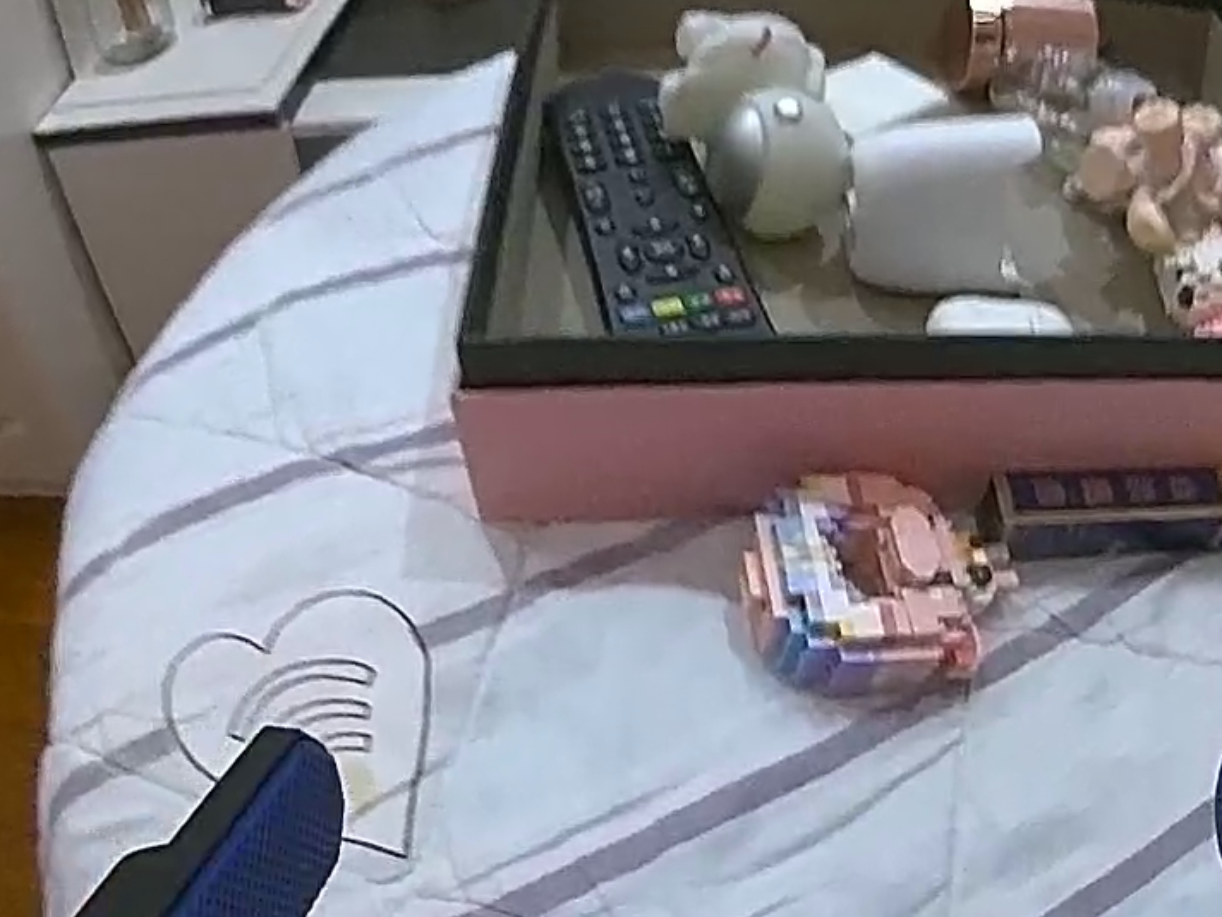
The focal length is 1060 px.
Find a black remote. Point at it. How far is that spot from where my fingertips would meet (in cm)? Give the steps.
Where the fingertips would meet: pixel (768, 707), depth ≈ 13.1 cm
Black remote: pixel (666, 265), depth ≈ 30.2 cm
Forward = object depth - fingertip depth = 30.2 - 13.1 = 17.1 cm
Right of the fingertips ≈ -3.0 cm
Down from the fingertips ≈ -8.3 cm
Distance = √(forward² + right² + down²) = √(17.1² + (-3.0)² + (-8.3)²) = 19.2 cm
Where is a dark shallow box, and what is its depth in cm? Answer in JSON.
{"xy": [570, 421], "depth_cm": 23.5}
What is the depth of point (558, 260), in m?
0.322
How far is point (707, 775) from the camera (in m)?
0.217
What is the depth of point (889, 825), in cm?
21.2
